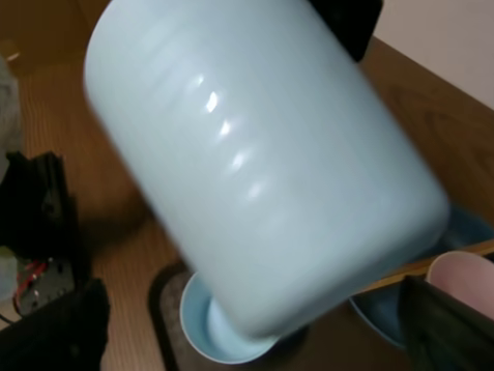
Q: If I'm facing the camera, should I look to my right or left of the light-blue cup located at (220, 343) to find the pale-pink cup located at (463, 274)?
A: left
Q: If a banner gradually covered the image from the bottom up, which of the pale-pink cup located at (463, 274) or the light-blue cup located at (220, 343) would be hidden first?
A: the light-blue cup
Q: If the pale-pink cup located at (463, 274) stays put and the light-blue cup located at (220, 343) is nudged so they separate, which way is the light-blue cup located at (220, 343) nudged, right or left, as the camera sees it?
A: left
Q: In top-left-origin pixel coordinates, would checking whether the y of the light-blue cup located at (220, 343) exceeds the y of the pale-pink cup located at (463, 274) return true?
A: yes
